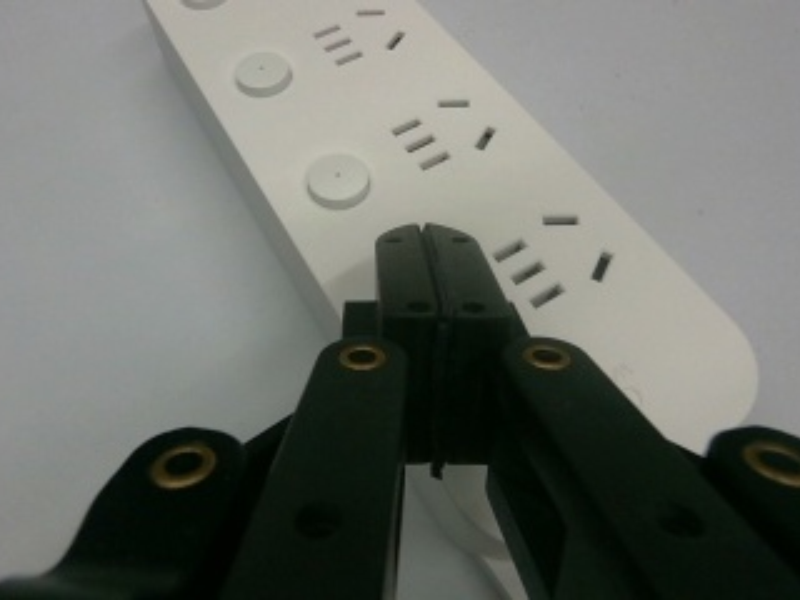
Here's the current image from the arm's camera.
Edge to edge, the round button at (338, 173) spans 1.4 centimetres.
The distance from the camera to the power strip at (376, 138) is 13.7 centimetres.
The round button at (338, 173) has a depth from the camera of 13.0 centimetres.
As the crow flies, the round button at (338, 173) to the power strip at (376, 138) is 1.5 centimetres.
